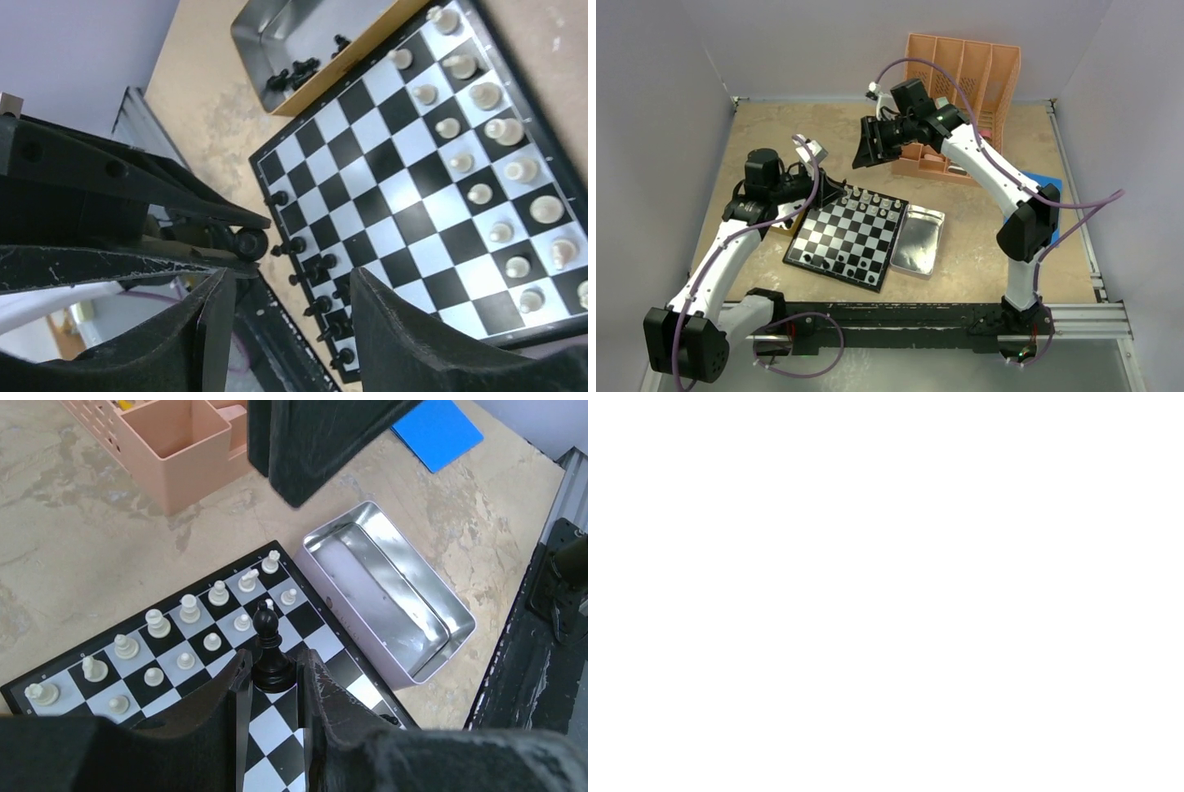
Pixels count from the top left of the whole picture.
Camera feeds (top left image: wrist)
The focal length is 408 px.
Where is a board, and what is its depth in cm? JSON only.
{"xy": [402, 192], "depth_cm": 36.4}
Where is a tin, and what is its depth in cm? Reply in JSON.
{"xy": [294, 38], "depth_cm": 43.5}
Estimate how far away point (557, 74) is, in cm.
29.0
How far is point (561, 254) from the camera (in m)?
0.287
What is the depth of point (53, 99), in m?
0.599
